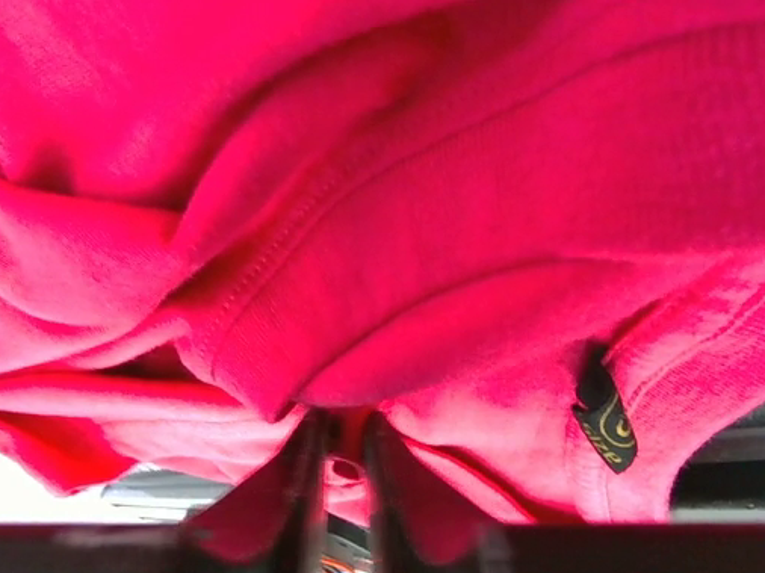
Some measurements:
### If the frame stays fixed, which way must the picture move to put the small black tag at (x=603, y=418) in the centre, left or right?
left

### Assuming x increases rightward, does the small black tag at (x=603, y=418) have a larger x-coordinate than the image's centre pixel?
yes

